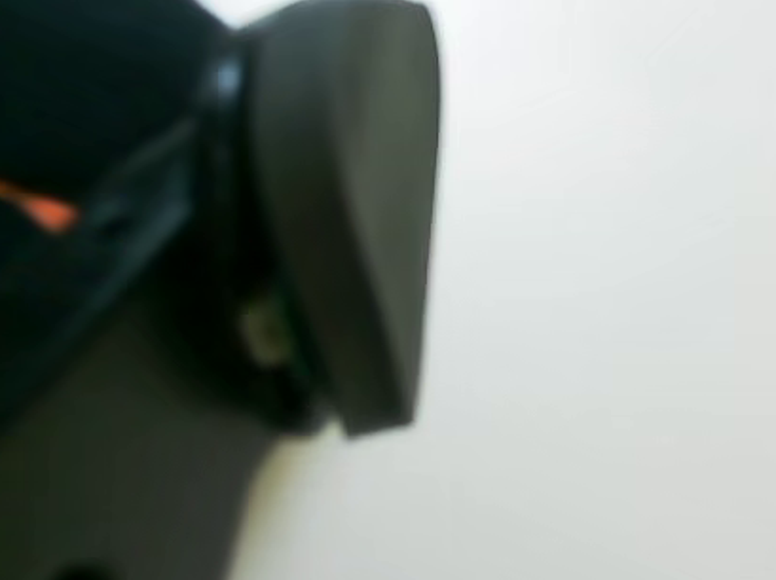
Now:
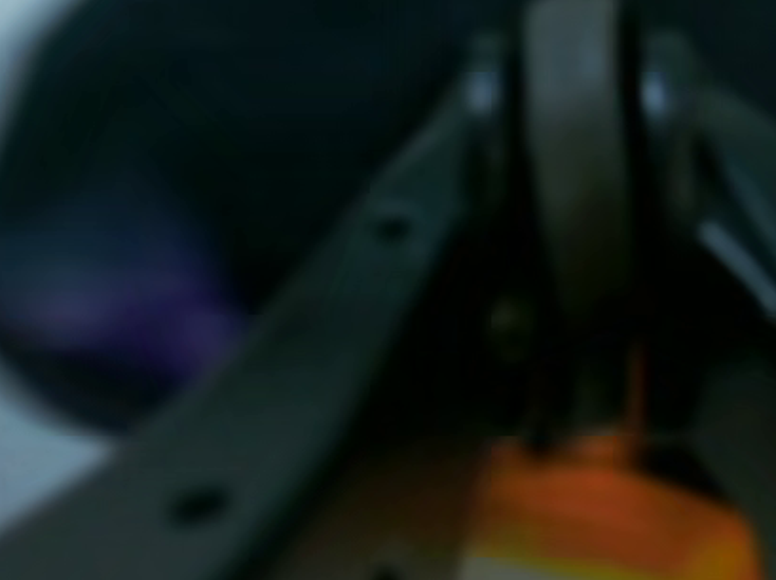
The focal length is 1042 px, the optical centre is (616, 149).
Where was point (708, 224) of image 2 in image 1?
on the gripper
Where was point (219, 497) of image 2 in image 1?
on the gripper
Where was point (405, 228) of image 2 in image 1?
on the gripper
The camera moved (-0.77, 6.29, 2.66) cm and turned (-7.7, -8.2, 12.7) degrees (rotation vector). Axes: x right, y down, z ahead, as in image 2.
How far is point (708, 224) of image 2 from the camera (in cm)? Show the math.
Match in image 1: it moves with the camera, so can't triangulate
Depth by eye ≈ 9.0 cm
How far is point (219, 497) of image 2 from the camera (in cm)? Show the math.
Match in image 1: it moves with the camera, so can't triangulate
Depth by eye ≈ 5.9 cm
